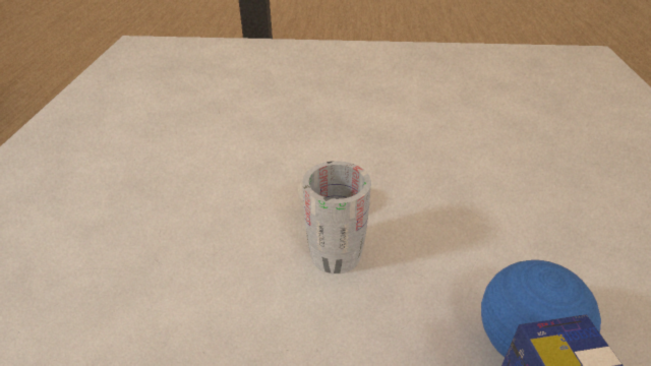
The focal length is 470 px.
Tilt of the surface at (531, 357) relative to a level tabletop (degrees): 89
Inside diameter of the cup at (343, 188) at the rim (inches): 1.5
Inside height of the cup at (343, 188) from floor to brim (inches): 2.8
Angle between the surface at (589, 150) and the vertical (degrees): 90
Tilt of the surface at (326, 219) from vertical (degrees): 1
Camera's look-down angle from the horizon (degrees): 38
